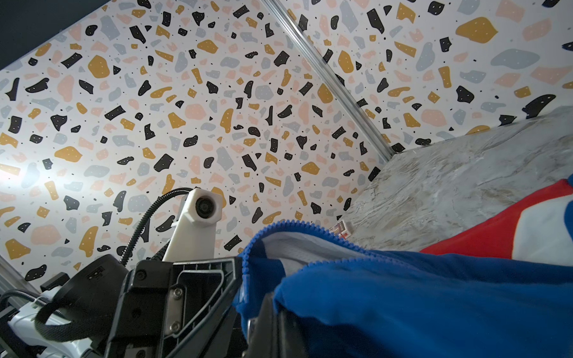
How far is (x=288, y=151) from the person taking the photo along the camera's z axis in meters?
0.722

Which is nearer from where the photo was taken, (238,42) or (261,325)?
(261,325)

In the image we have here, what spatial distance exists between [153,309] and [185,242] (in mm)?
59

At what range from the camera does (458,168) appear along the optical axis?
17.96 inches

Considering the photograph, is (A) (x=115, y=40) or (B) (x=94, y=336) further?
(A) (x=115, y=40)

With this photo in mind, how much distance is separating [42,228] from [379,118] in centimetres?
101.1

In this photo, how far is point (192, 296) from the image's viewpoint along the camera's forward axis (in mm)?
156

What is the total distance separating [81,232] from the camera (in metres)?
0.552

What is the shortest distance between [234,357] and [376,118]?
0.740 m

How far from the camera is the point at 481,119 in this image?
0.514 m

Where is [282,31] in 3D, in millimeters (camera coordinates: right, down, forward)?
(-14, -483, 754)

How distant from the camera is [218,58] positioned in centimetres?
70.0

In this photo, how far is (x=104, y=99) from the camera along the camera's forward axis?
0.608 m

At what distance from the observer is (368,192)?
25.99 inches

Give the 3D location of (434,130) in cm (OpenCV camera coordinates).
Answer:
(40.9, -12.6, 61.4)

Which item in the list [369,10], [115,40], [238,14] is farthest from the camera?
[238,14]

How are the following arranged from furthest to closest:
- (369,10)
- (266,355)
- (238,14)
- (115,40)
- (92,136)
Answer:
(238,14) → (115,40) → (92,136) → (369,10) → (266,355)

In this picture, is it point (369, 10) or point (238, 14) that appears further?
point (238, 14)

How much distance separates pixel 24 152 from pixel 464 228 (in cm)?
99.8

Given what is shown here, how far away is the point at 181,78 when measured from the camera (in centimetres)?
66.7

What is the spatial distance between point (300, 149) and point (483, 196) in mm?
476

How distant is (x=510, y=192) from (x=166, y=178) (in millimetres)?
748

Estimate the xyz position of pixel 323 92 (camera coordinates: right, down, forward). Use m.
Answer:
(0.130, -0.285, 0.768)
